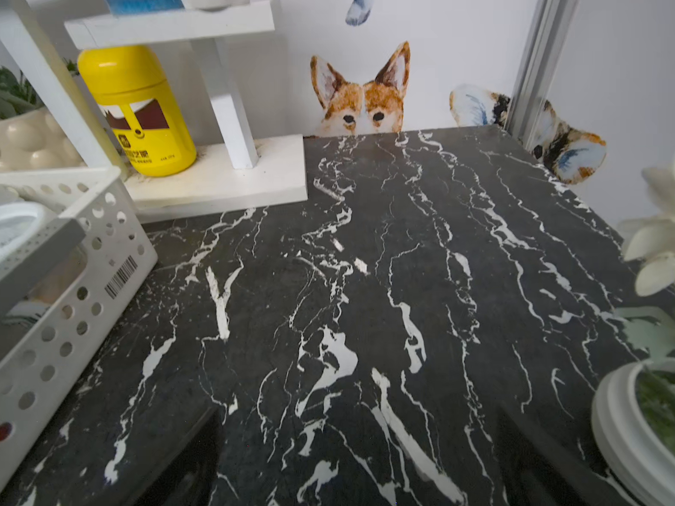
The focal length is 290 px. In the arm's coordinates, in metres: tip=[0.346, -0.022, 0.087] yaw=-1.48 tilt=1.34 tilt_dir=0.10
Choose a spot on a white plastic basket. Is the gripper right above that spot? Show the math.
White plastic basket: at (32, 396)
Where the gripper would land: (366, 488)
Error right in the picture ~ -0.189 m
Error up in the picture ~ 0.036 m
Picture right, in the arm's axes = (cos(yaw), sin(yaw)) = (cos(-1.48), sin(-1.48)) = (0.091, -0.996)
Picture up, in the arm's axes = (-sin(yaw), cos(yaw)) = (0.996, 0.091)
Move = error right * picture right + error up * picture up = -0.189 * (0.091, -0.996) + 0.036 * (0.996, 0.091) = (0.019, 0.192) m
Target = tip + move = (0.346, -0.022) + (0.019, 0.192) = (0.365, 0.170) m
Distance to move = sqrt(0.019**2 + 0.192**2) = 0.193 m
Lined up (within 0.02 m)? 0.193 >= 0.02, so no
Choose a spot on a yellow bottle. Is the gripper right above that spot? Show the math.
Yellow bottle: at (123, 75)
Where the gripper would land: (366, 488)
Error right in the picture ~ -0.229 m
Error up in the picture ~ 0.281 m
Picture right, in the arm's axes = (cos(yaw), sin(yaw)) = (cos(-1.48), sin(-1.48)) = (0.091, -0.996)
Picture up, in the arm's axes = (-sin(yaw), cos(yaw)) = (0.996, 0.091)
Move = error right * picture right + error up * picture up = -0.229 * (0.091, -0.996) + 0.281 * (0.996, 0.091) = (0.259, 0.254) m
Target = tip + move = (0.346, -0.022) + (0.259, 0.254) = (0.605, 0.232) m
Distance to move = sqrt(0.259**2 + 0.254**2) = 0.363 m
Lined up (within 0.02 m)? 0.363 >= 0.02, so no
